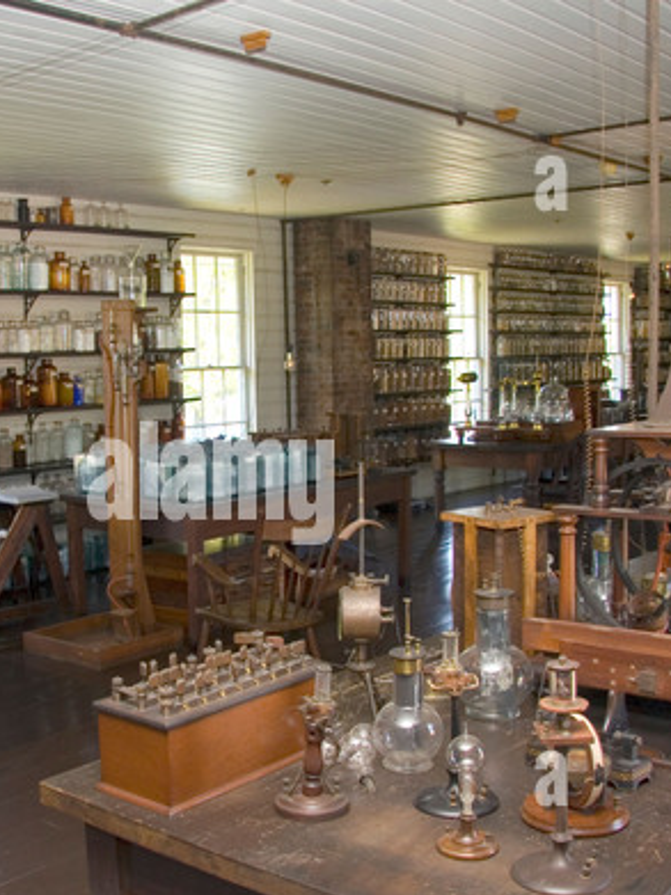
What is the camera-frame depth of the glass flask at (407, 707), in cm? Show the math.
Edge pixels: (406, 640), (416, 774)
Physical span parallel to the image plane ≈ 26.5 cm
Apparent span = √((416 - 406)² + (774 - 640)²) = 134 px
Focal length ≈ 1160 px
Distance from the camera = focal length · physical span / apparent span = 1160 · 26.5 / 134 = 229.4 cm
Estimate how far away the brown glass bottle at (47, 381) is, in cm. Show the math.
Edge pixels: (47, 361), (47, 407)
Physical span parallel to the image plane ≈ 33.7 cm
Apparent span = 407 - 361 = 46 px
Distance from the camera = focal length · physical span / apparent span = 1160 · 33.7 / 46 = 849.8 cm
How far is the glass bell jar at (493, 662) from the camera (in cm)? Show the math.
Edge pixels: (494, 585), (500, 722)
Physical span parallel to the image plane ≈ 30.8 cm
Apparent span = √((500 - 494)² + (722 - 585)²) = 137 px
Distance from the camera = focal length · physical span / apparent span = 1160 · 30.8 / 137 = 260.8 cm
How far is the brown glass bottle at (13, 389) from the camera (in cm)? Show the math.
Edge pixels: (13, 367), (13, 411)
Physical span parallel to the image plane ≈ 31.5 cm
Apparent span = 411 - 367 = 44 px
Distance from the camera = focal length · physical span / apparent span = 1160 · 31.5 / 44 = 830.5 cm
